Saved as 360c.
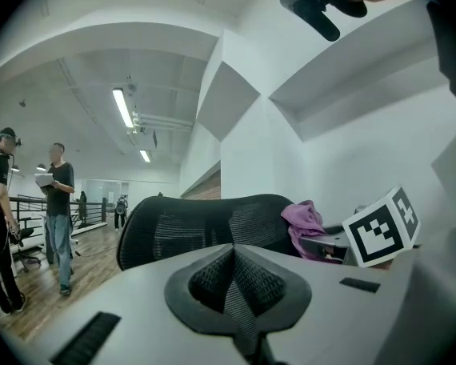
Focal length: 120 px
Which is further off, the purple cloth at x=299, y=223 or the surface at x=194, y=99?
The surface at x=194, y=99.
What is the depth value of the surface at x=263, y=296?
0.06m.
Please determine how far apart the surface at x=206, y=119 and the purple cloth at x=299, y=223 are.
0.70m.
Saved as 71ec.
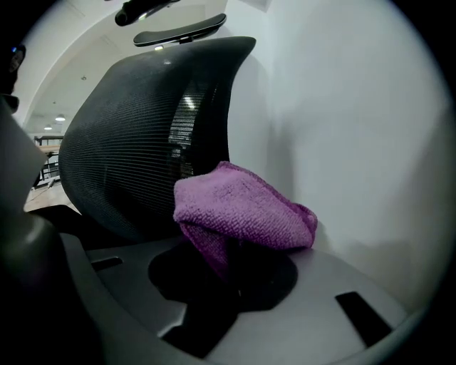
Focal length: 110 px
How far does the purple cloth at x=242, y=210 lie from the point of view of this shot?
0.07m.
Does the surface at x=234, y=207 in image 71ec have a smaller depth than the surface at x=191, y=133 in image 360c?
Yes.
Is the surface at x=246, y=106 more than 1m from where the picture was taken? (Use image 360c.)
No.
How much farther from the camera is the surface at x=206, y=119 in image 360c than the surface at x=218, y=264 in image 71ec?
0.60m.
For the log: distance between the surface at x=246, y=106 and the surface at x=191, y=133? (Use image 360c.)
2.70m.
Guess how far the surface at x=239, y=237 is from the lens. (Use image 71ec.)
0.06m.
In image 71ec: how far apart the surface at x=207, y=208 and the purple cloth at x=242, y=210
0.02m.
